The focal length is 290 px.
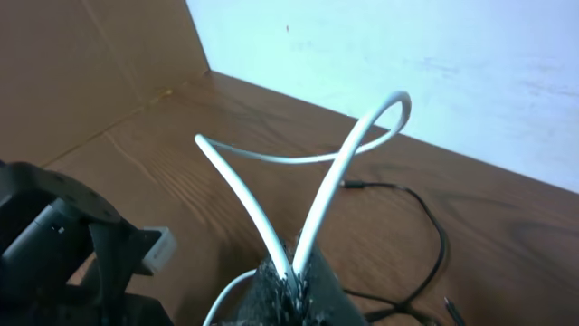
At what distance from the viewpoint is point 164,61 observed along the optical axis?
84.4cm

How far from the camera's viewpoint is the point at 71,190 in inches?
7.98

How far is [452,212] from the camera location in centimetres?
41.7

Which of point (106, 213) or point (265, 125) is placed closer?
point (106, 213)

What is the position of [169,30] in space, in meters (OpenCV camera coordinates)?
(-0.331, -0.371, 0.823)

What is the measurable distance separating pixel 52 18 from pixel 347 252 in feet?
2.516

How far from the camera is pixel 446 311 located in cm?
32.8

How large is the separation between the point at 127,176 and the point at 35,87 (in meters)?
0.300

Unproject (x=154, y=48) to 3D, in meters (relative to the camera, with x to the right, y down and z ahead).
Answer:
(-0.368, -0.314, 0.810)

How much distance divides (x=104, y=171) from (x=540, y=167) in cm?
80.0

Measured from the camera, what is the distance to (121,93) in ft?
2.597

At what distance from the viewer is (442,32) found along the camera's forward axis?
1.291 ft

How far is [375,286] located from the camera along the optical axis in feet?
1.189

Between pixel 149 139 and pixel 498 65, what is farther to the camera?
pixel 149 139

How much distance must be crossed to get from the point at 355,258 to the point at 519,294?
183 millimetres

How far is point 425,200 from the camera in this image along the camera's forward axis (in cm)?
43.9

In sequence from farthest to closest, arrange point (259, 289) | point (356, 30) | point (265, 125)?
1. point (265, 125)
2. point (356, 30)
3. point (259, 289)

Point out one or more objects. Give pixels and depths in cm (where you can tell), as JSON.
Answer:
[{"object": "wall", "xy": [408, 54], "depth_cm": 44.8}, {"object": "white cord", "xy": [311, 204]}, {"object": "black cord", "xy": [442, 243]}]
